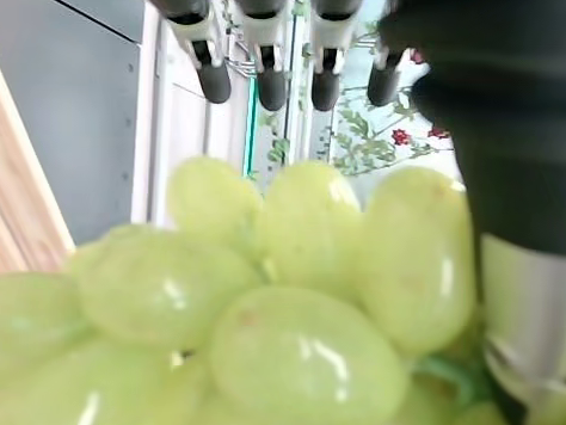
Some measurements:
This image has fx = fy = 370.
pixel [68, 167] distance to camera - 57.4cm
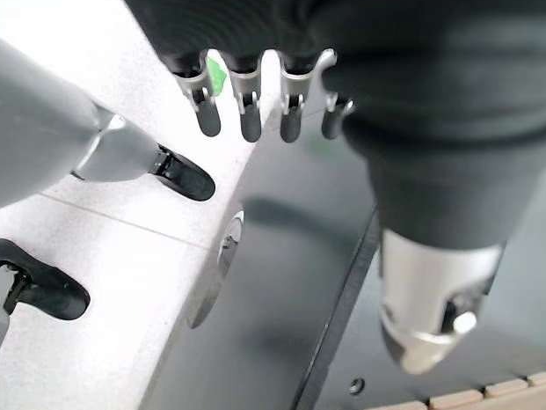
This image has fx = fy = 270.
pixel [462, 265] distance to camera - 6.2cm
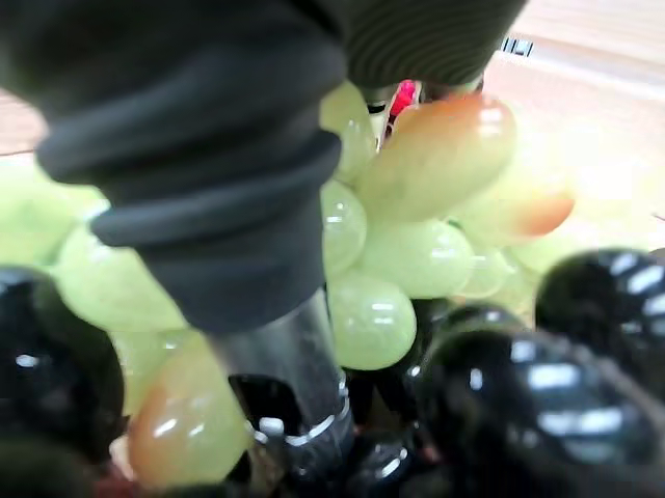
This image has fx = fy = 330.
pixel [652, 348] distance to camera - 5.9cm
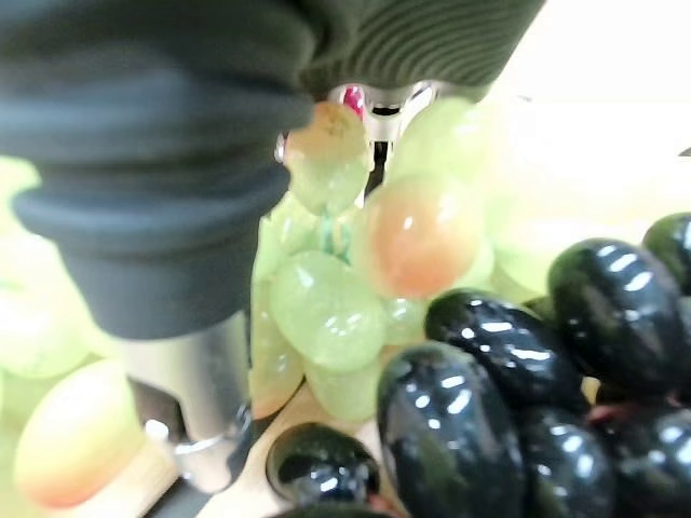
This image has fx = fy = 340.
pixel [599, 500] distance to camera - 6.3cm
